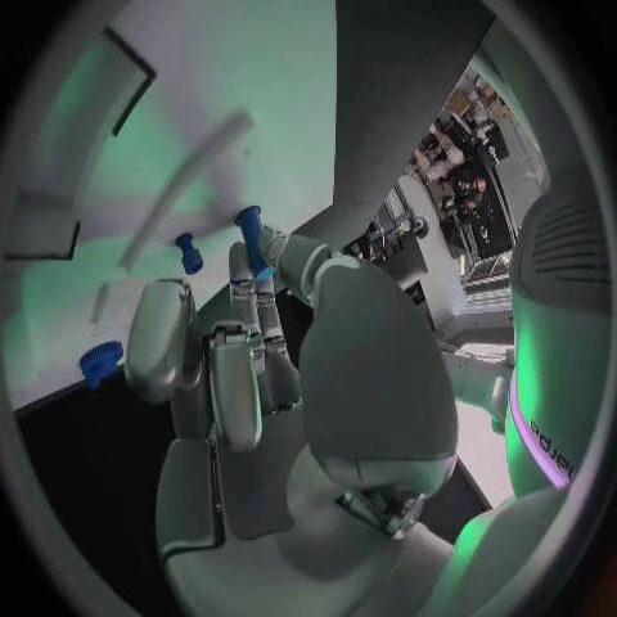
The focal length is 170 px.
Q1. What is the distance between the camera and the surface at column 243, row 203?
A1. about 113 millimetres

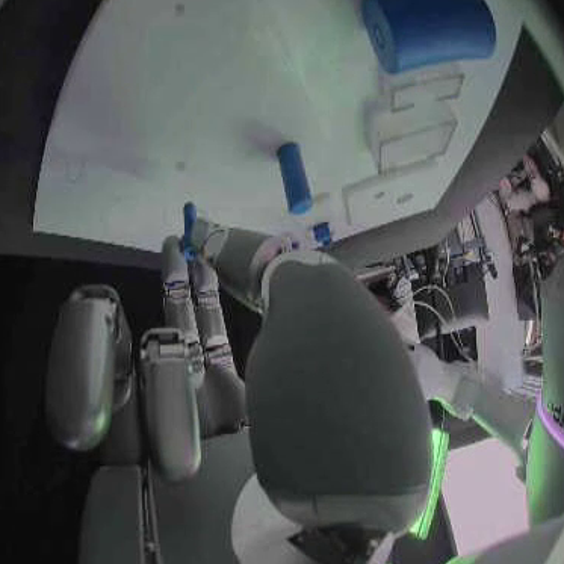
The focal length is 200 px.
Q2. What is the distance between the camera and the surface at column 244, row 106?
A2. about 103 millimetres

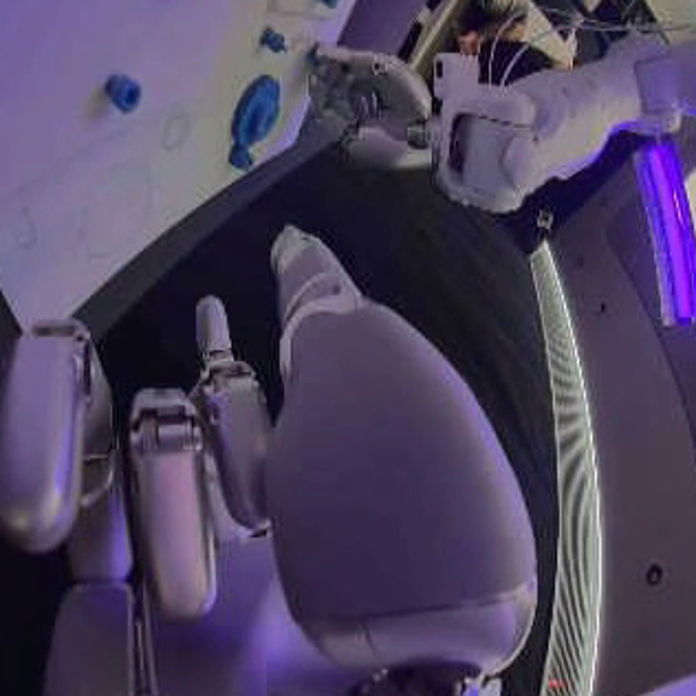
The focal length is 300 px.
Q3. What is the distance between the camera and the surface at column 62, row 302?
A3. about 145 millimetres

